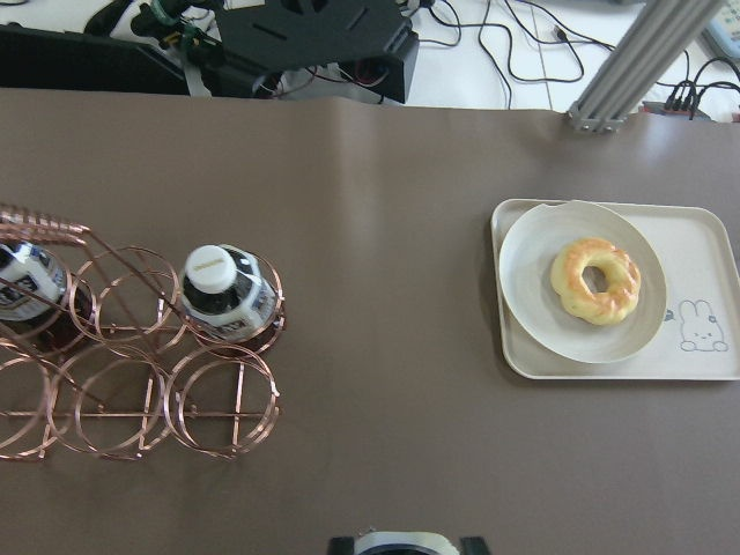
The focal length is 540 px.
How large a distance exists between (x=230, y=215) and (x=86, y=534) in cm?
34.5

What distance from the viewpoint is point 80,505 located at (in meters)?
0.491

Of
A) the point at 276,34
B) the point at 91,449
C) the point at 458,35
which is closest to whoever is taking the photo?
the point at 91,449

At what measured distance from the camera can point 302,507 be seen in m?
0.513

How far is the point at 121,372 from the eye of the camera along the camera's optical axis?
1.766 feet

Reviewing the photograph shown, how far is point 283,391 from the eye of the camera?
550mm

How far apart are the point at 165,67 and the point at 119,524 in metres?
0.513

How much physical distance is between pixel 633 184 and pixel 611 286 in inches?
6.68

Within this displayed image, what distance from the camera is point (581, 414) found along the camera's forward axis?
22.71 inches

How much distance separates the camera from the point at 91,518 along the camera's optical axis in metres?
0.489

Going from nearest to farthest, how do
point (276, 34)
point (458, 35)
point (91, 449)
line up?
1. point (91, 449)
2. point (276, 34)
3. point (458, 35)

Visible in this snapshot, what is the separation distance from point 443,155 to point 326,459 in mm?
389

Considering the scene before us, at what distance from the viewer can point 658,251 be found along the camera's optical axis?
0.662 m

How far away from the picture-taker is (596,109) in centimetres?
67.5

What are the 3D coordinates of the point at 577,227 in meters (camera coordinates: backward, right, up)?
(-0.649, 0.249, 0.065)

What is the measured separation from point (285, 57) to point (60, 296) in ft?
1.325

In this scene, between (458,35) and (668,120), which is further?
(458,35)

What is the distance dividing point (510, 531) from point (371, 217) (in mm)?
363

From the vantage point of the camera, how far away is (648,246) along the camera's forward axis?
2.066 ft

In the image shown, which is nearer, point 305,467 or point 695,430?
point 305,467

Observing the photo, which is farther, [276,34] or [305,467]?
[276,34]

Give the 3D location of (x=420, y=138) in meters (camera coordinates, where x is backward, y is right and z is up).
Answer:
(-0.684, 0.063, 0.181)

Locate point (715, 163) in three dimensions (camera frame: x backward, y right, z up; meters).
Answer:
(-0.725, 0.466, 0.159)
